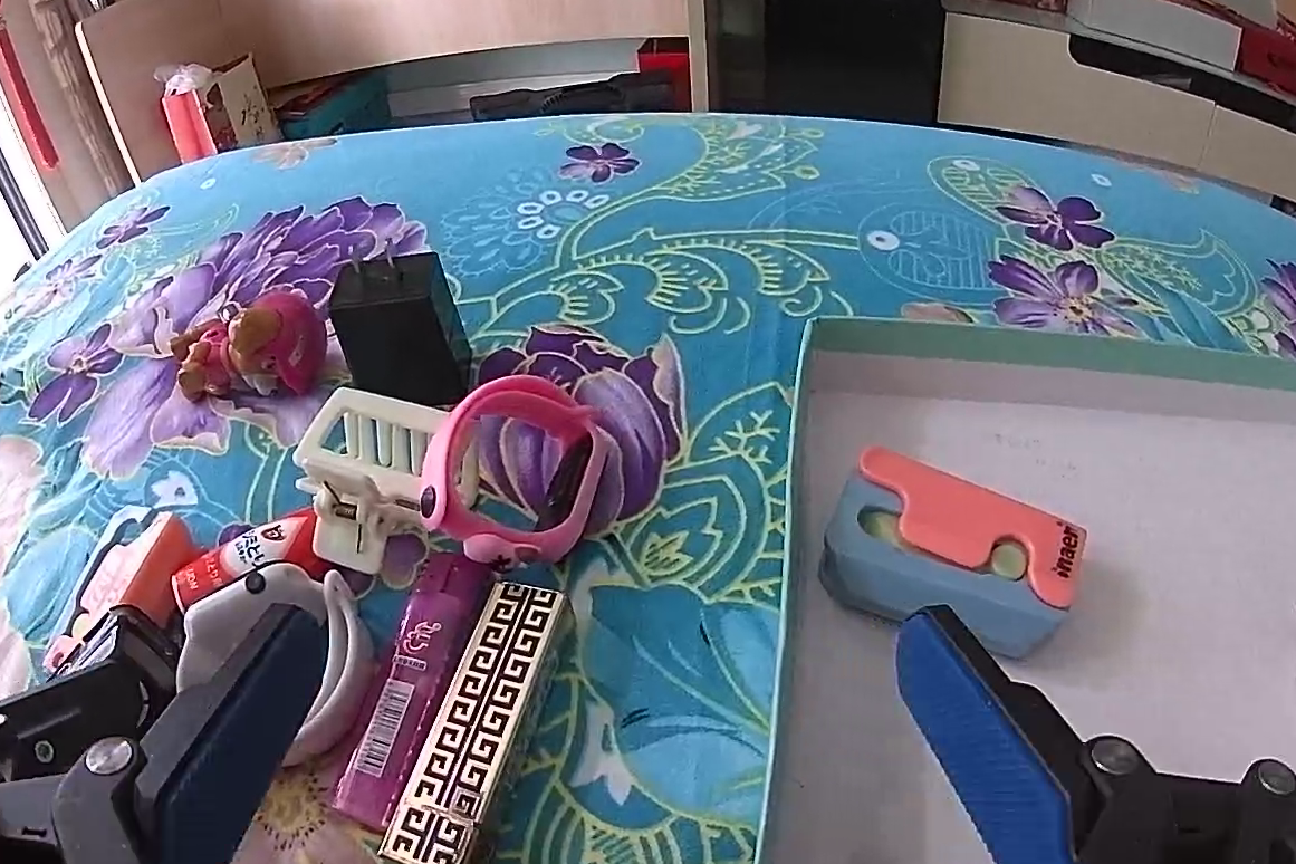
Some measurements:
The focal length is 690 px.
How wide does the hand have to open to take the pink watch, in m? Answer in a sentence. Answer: A gripper closing on the pink watch needs an opening of about 0.050 m.
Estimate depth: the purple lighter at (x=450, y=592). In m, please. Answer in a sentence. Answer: The photo places the purple lighter at (x=450, y=592) at a depth of 0.179 m.
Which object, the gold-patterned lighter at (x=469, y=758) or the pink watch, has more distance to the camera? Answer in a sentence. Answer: For the gold-patterned lighter at (x=469, y=758) versus the pink watch, the deeper object is the pink watch.
